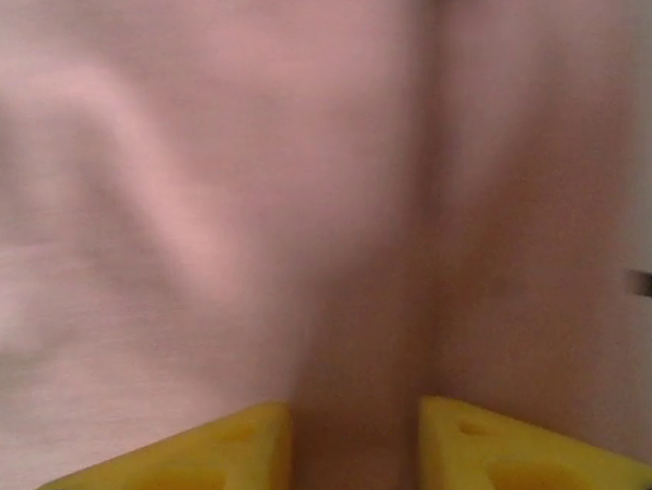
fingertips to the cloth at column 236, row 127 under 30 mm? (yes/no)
No
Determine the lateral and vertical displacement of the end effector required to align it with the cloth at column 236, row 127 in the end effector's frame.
23 mm to the left / 34 mm up
